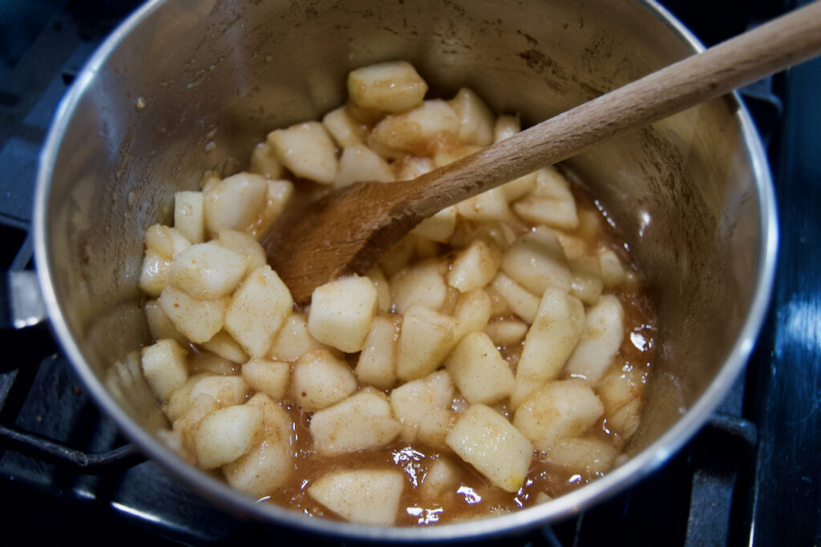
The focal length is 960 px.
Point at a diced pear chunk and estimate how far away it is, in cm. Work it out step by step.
Location: (548, 342)
Edges: (515, 407), (570, 295)
Span in the image = sqrt((570 - 515)^2 + (407 - 295)^2) = 125 px
True span ≈ 3.6 cm
Distance from the camera = focal length * true span / span in the image = 960 * 3.6 / 125 = 27.6 cm
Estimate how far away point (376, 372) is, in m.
0.277
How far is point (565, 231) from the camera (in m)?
0.312
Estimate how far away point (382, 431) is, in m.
0.264
